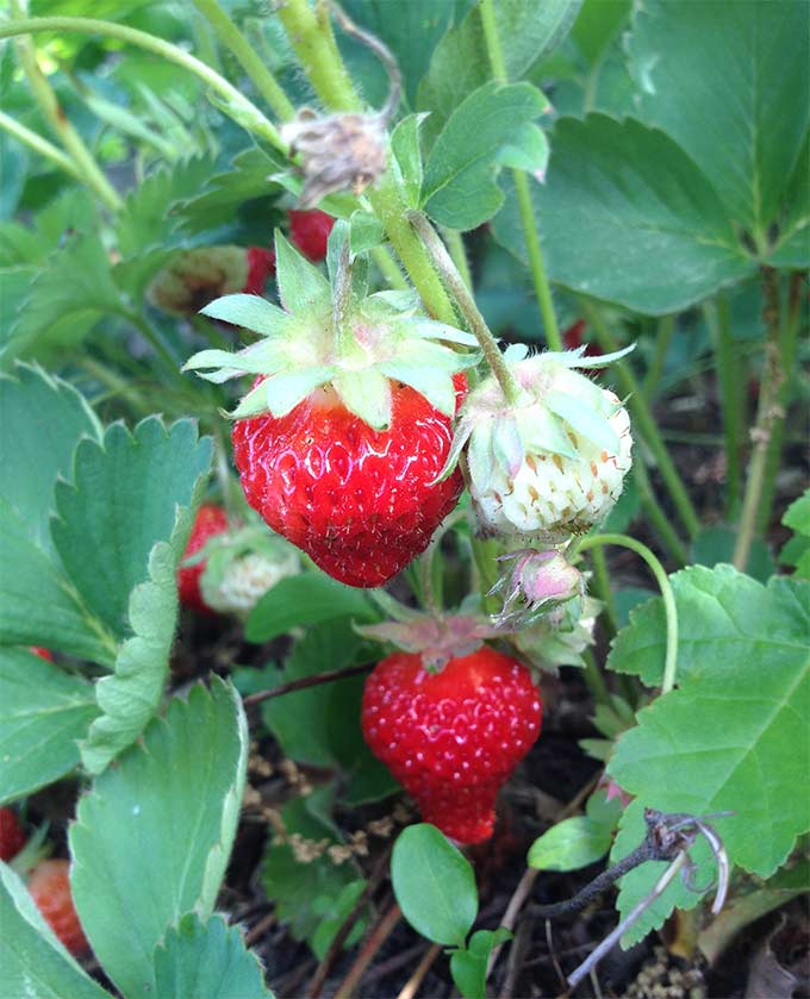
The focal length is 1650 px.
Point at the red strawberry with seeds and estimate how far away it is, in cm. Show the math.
Pixel: (343, 413)
Endpoints: (279, 235), (382, 581)
Size in pixels = sqrt((382 - 279)^2 + (581 - 235)^2) = 361 px
Physical size ≈ 4.2 cm
Depth = focal length * physical size / size in pixels = 1650 * 4.2 / 361 = 19.2 cm
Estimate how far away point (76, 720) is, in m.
0.247
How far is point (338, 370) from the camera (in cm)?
18.9
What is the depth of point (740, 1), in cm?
26.2
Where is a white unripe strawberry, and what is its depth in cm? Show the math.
Pixel: (543, 449)
Endpoints: (522, 537), (569, 351)
Size in pixels = sqrt((569 - 522)^2 + (537 - 351)^2) = 192 px
Physical size ≈ 2.2 cm
Depth = focal length * physical size / size in pixels = 1650 * 2.2 / 192 = 18.9 cm
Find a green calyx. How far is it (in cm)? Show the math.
Pixel: (334, 341)
Endpoints: (203, 312), (479, 357)
Size in pixels = sqrt((479 - 203)^2 + (357 - 312)^2) = 280 px
Physical size ≈ 3.3 cm
Depth = focal length * physical size / size in pixels = 1650 * 3.3 / 280 = 19.4 cm
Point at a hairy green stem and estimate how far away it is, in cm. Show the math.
Pixel: (764, 419)
Endpoints: (742, 569), (778, 274)
Size in pixels = sqrt((778 - 742)^2 + (569 - 274)^2) = 297 px
Physical size ≈ 4.9 cm
Depth = focal length * physical size / size in pixels = 1650 * 4.9 / 297 = 27.2 cm
